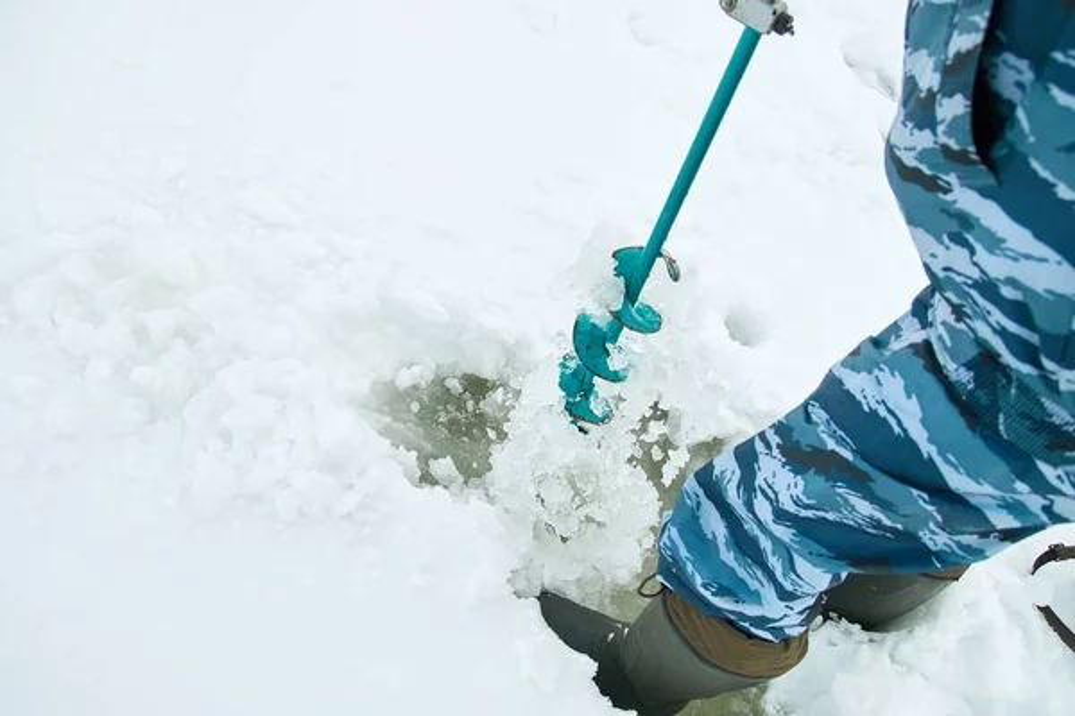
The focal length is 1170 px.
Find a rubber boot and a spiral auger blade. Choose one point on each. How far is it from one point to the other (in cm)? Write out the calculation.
Rubber boot: pixel (885, 596), depth ≈ 160.2 cm
Spiral auger blade: pixel (604, 342), depth ≈ 153.1 cm
Gap across the image ≈ 52.0 cm
Depth gap = 160.2 - 153.1 = 7.1 cm
Distance = sqrt(gap across the image^2 + depth gap^2) = sqrt(52.0^2 + 7.1^2) = 52.5 cm
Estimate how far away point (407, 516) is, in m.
1.480
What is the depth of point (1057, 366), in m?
1.055
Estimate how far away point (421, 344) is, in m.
1.731
